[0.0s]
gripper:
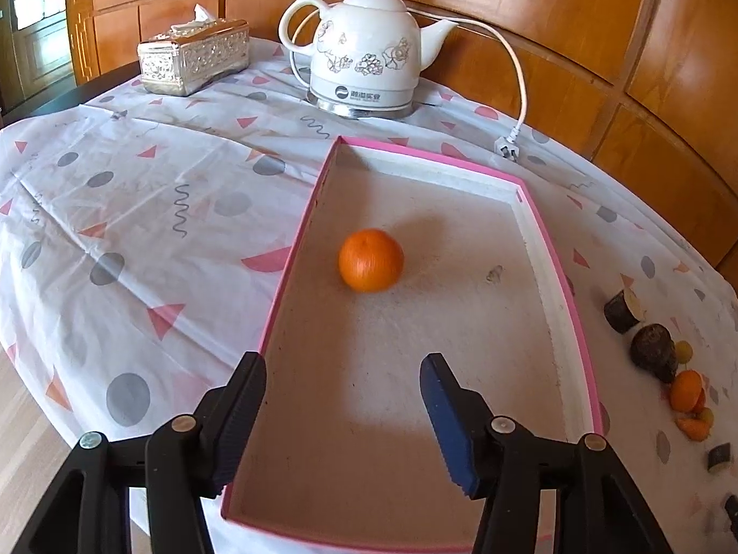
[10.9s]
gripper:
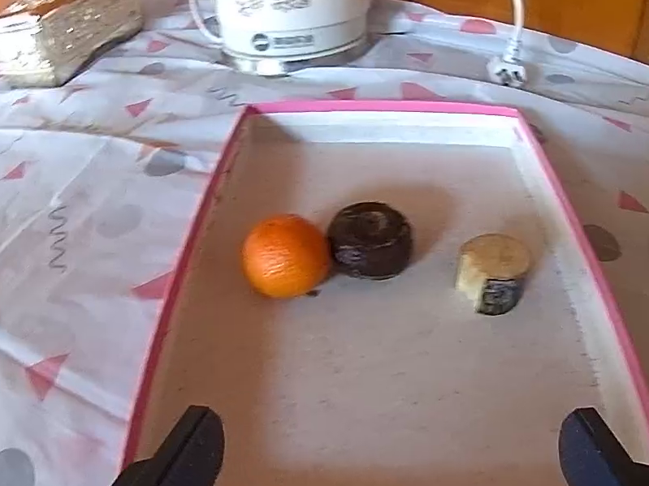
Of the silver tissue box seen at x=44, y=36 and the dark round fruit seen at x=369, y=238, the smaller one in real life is the dark round fruit.
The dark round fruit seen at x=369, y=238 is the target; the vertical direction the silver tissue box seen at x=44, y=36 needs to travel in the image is down.
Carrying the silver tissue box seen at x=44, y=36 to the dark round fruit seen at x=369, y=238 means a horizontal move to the right in the frame.
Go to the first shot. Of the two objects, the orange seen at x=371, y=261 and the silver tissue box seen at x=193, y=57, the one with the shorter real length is the orange.
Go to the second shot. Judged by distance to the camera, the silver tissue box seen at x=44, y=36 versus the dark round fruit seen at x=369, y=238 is farther.
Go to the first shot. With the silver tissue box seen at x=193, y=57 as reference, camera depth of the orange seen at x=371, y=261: closer.
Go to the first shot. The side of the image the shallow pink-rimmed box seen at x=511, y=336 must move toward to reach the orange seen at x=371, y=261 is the left.
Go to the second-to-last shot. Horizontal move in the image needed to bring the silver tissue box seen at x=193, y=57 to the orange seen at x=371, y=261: right.
